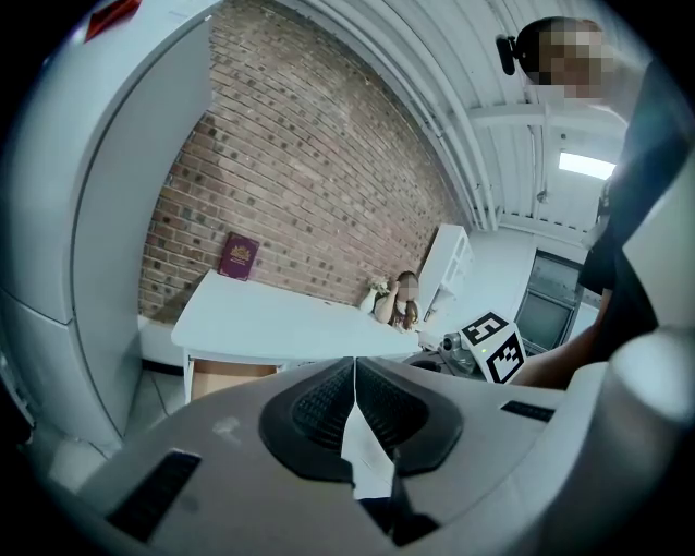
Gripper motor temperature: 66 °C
### Distance of the drawer near (233, 377) from camera < 230 mm?
Nope.

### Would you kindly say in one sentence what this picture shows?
It shows a wide-angle view from a gripper in a room with a brick wall, a white desk and a person standing at the right.

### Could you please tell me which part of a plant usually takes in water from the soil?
A plant usually takes in water from the soil through its roots.

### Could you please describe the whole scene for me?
A fisheye view looks over a gripper towards a white desk with an open drawer, set beside a brick wall. A dark red booklet with a gold emblem leans against the wall, and a white vase of flowers and a small white shelf are near the other end of the desk. A tall pale cabinet or fridge stands on the left, and a person in dark clothing is on the right, next to a device with black and white markers.

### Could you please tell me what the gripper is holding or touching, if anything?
A white, paper-like piece

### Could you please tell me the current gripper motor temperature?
The gripper motor temperature is 66 °C.

